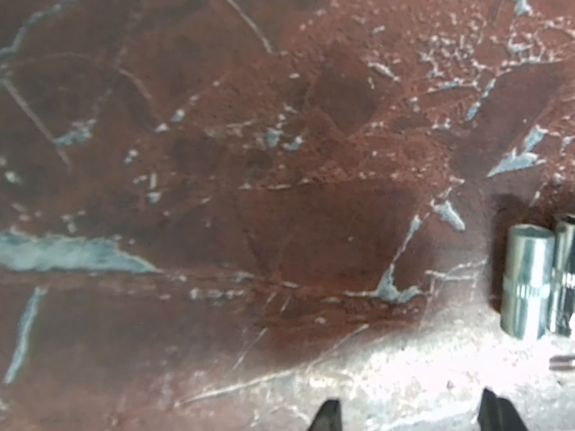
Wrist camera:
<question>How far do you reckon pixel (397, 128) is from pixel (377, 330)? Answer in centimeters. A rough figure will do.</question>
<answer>I'd say 5 centimeters.</answer>
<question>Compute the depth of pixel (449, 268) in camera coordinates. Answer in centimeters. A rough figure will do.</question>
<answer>Roughly 11 centimeters from the viewpoint.</answer>
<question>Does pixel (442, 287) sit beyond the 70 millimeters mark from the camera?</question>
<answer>yes</answer>
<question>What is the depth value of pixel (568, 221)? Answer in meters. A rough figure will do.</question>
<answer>That's 0.10 meters.</answer>
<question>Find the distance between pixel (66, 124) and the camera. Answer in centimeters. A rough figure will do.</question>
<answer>I'd estimate 11 centimeters.</answer>
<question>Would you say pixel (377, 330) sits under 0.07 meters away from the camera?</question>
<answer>no</answer>
